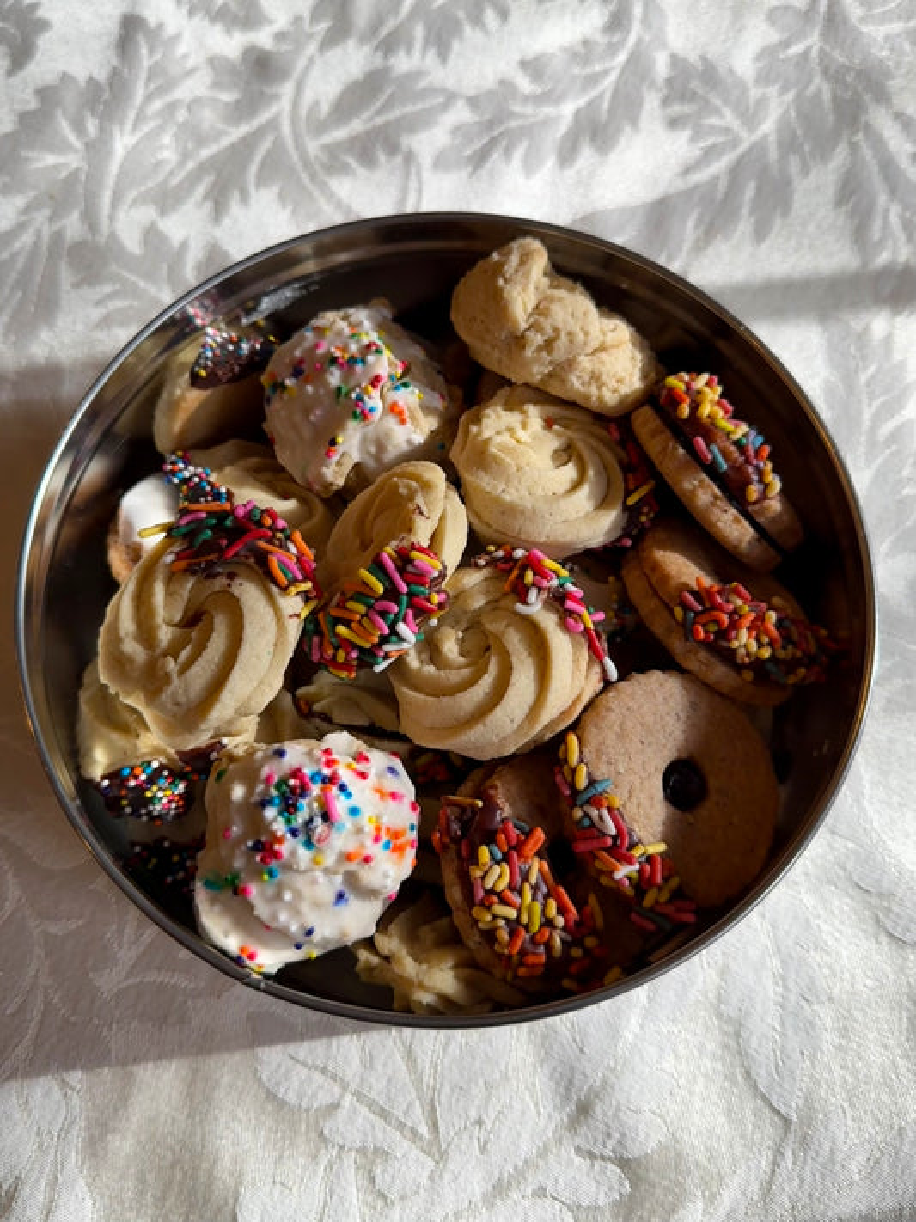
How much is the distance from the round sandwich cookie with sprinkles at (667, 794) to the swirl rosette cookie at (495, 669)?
4.5 centimetres
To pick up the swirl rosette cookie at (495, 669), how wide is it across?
4.1 centimetres
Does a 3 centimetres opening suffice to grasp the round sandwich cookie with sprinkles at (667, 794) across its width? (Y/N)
N
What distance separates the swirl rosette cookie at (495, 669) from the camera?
31.9 centimetres
